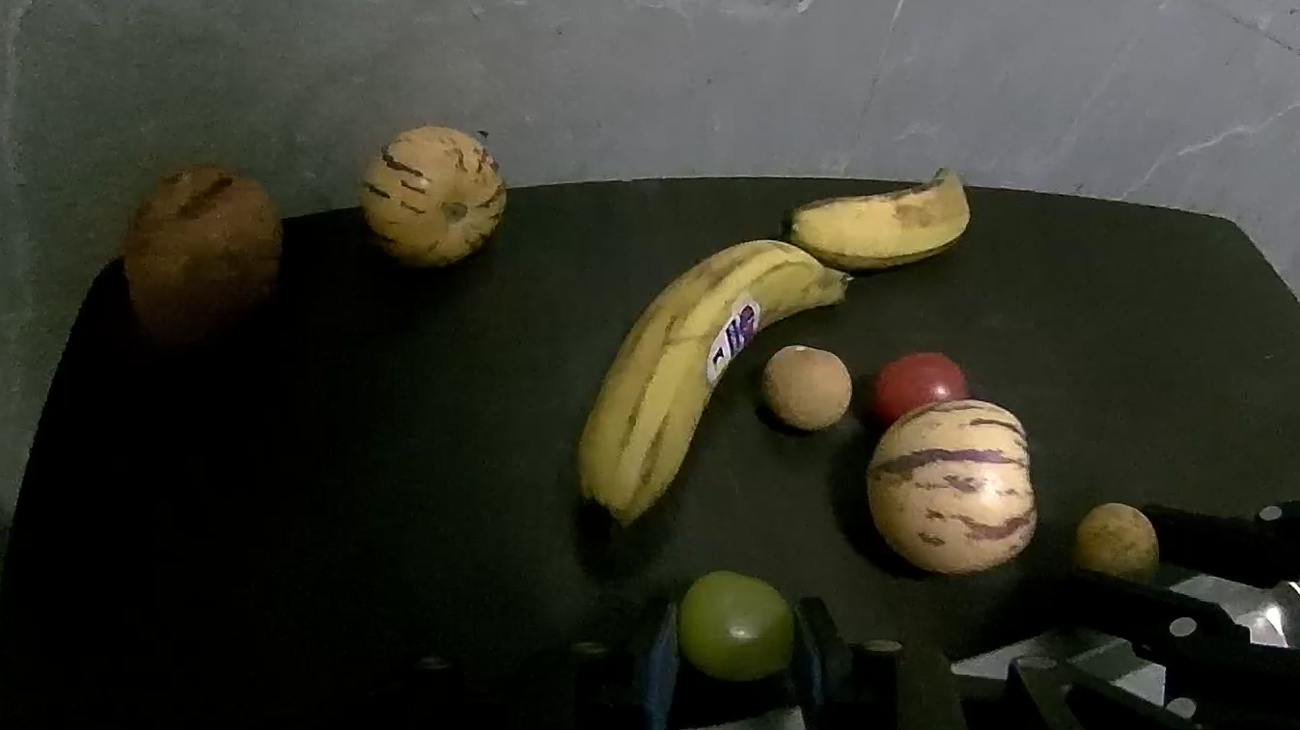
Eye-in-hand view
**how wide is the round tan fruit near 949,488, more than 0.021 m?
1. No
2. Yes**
2.

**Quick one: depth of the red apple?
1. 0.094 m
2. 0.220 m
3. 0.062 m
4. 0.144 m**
2.

